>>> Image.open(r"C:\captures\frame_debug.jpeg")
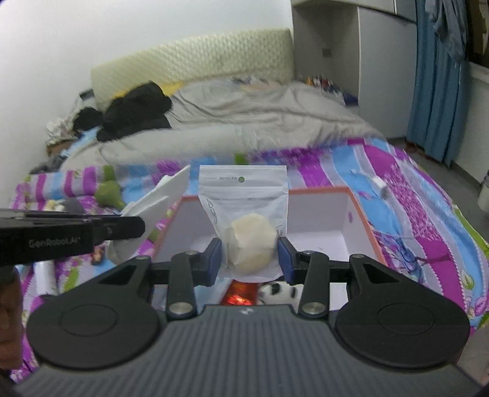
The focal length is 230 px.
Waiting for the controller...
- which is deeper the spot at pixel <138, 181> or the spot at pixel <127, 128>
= spot at pixel <127, 128>
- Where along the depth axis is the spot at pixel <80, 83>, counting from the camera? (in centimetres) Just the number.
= 155.7
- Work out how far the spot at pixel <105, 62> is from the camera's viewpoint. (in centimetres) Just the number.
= 152.1
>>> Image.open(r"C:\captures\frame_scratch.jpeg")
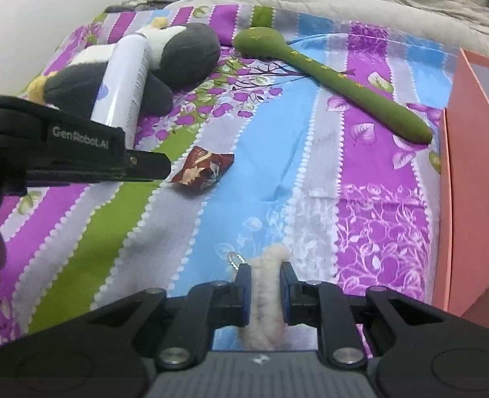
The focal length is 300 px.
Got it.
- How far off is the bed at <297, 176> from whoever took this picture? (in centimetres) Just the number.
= 27.7
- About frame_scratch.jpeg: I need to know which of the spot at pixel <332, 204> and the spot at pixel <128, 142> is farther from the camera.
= spot at pixel <128, 142>
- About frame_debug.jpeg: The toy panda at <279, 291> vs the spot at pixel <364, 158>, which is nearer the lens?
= toy panda at <279, 291>
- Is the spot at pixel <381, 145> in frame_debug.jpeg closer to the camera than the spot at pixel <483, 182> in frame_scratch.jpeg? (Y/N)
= N
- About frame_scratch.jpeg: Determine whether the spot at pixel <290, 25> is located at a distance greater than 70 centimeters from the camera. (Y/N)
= N
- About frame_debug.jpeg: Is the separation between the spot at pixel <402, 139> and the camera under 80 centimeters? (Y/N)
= N
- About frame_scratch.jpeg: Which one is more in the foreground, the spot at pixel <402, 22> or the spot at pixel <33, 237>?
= spot at pixel <33, 237>
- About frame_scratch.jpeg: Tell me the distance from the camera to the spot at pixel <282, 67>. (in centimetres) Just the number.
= 46.3
